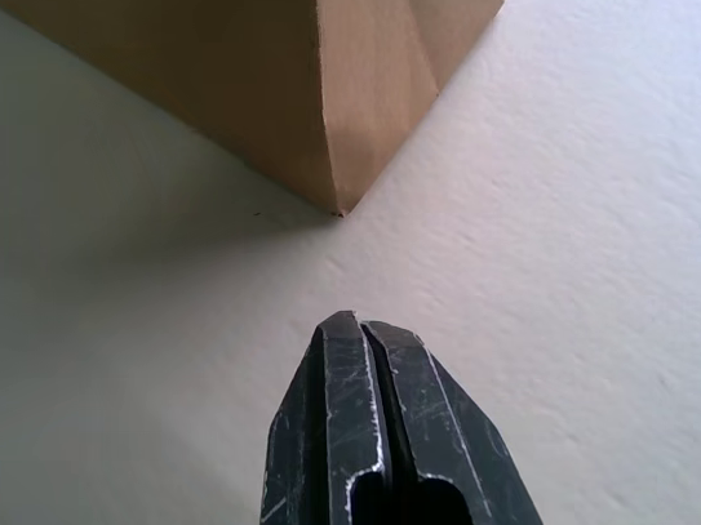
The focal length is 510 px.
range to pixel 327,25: 9.3 cm
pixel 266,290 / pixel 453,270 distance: 5.1 cm
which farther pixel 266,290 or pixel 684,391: pixel 266,290
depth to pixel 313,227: 14.6 cm
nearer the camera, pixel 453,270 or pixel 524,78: pixel 453,270
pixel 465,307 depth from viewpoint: 13.1 cm
